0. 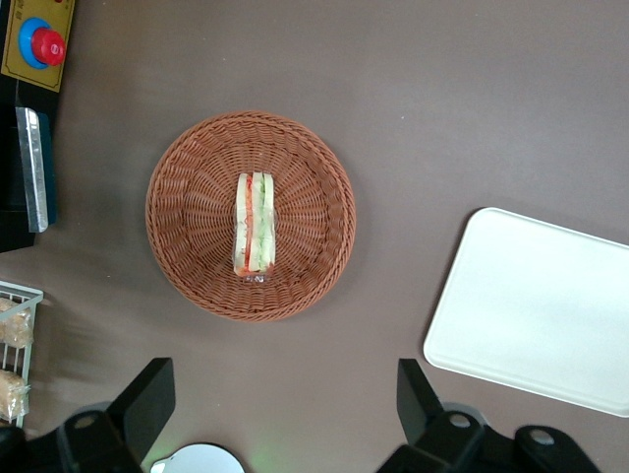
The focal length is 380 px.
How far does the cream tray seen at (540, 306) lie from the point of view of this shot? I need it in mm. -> The depth is 587 millimetres.
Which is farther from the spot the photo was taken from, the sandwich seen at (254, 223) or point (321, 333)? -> Point (321, 333) is the more distant one.
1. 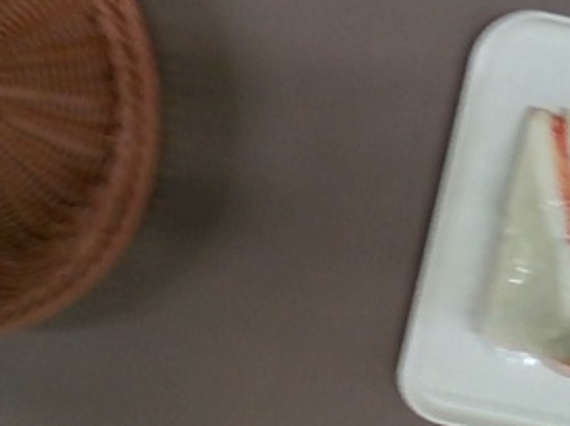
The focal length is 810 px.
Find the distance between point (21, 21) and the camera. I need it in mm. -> About 478 millimetres from the camera.
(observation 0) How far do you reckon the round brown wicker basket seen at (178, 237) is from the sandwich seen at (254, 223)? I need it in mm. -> About 145 millimetres.
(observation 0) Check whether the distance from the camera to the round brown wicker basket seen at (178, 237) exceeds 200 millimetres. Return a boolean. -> true
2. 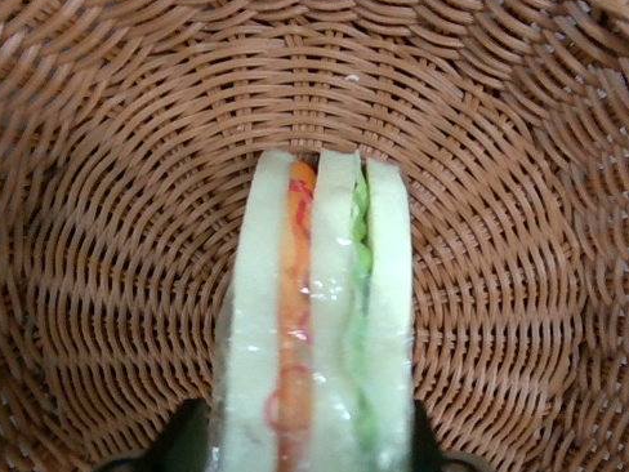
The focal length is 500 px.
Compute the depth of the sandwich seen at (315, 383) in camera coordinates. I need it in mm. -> I'd say 124 millimetres.
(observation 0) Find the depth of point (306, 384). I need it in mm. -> 631 millimetres.
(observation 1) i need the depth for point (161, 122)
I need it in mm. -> Somewhere near 498 millimetres.
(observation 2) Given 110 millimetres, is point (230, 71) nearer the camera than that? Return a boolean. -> false
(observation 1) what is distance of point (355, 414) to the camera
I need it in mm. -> 537 millimetres, roughly.
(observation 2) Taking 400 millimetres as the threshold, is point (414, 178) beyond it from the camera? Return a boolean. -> false
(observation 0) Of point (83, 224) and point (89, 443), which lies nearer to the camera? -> Point (89, 443) is closer.
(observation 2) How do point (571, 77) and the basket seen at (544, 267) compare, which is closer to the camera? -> The nearer one is point (571, 77).
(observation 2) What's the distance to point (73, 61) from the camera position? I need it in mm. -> Around 169 millimetres.
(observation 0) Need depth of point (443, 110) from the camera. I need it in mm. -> It's roughly 541 millimetres from the lens.
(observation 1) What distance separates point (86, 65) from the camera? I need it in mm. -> About 478 millimetres.
